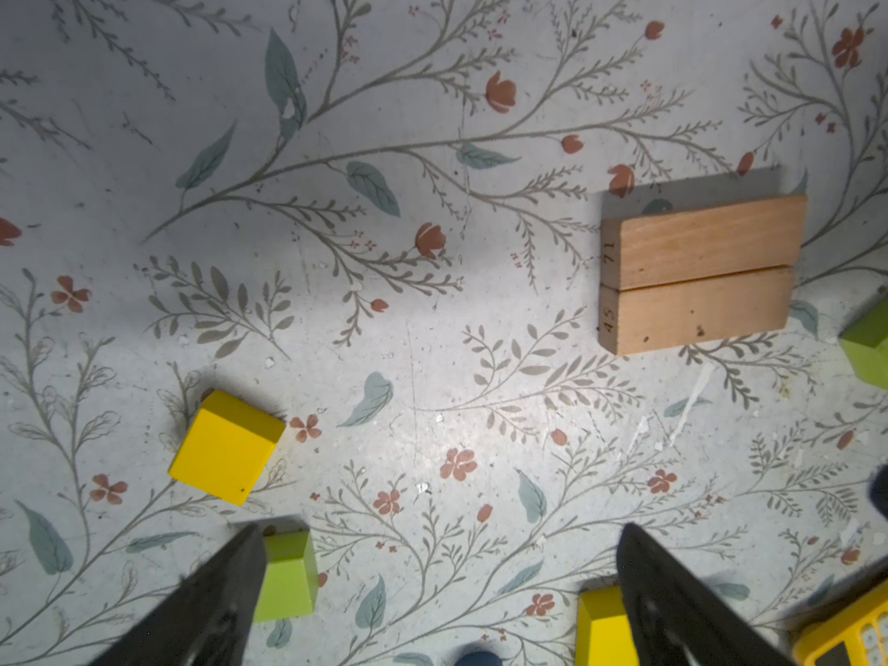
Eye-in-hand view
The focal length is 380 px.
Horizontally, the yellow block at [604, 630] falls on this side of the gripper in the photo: right
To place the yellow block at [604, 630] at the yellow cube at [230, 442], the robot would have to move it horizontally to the left in the image.
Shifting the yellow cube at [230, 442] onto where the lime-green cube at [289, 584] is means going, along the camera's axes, 1.4 centimeters to the right, 6.2 centimeters down and 2.0 centimeters forward.
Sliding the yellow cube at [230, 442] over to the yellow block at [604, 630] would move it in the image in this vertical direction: down.
